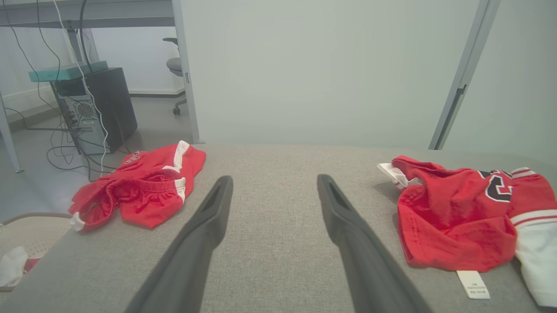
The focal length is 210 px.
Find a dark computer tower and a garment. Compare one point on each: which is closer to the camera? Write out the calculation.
Dark computer tower: pixel (107, 86), depth: about 131.8 cm
Garment: pixel (148, 187), depth: about 33.0 cm
Comparison: 33.0 < 131.8
Answer: garment
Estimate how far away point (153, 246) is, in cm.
27.7
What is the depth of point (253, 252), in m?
0.269
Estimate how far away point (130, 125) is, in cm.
165.4
